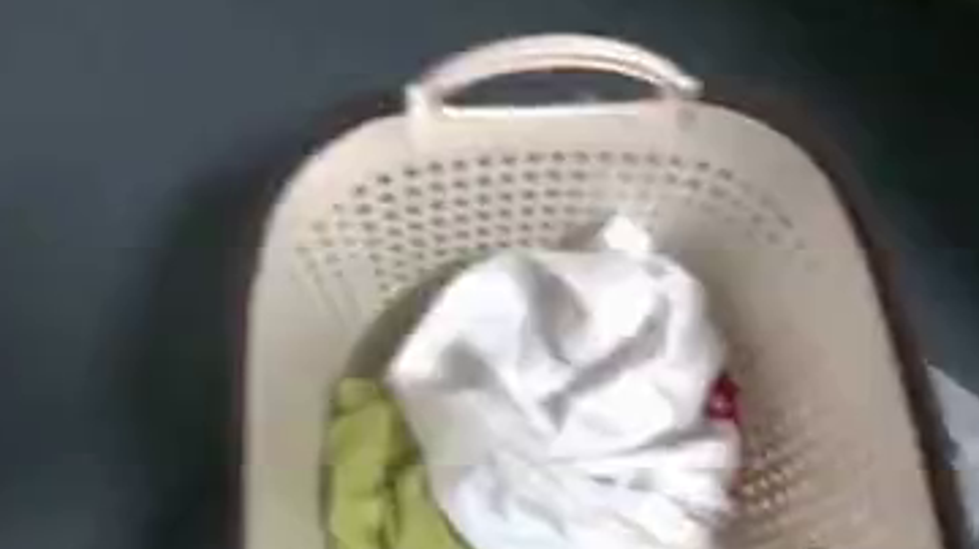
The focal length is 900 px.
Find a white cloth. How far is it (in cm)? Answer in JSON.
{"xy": [553, 376], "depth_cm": 49.0}
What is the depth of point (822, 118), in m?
0.70
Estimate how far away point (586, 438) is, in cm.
47.6
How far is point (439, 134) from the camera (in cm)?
44.4
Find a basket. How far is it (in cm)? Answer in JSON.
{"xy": [444, 183], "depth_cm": 47.7}
